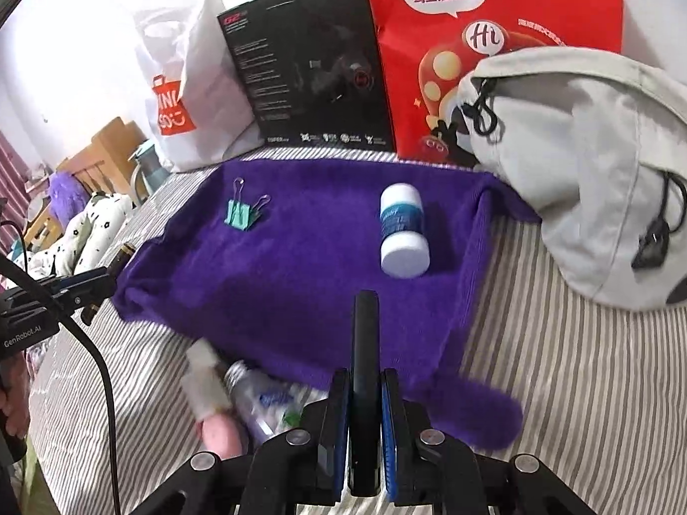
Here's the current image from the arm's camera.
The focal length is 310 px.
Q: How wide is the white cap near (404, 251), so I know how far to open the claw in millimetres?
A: 35 millimeters
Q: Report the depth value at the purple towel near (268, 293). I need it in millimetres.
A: 256 millimeters
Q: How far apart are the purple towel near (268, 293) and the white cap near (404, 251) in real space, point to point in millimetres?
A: 123 millimeters
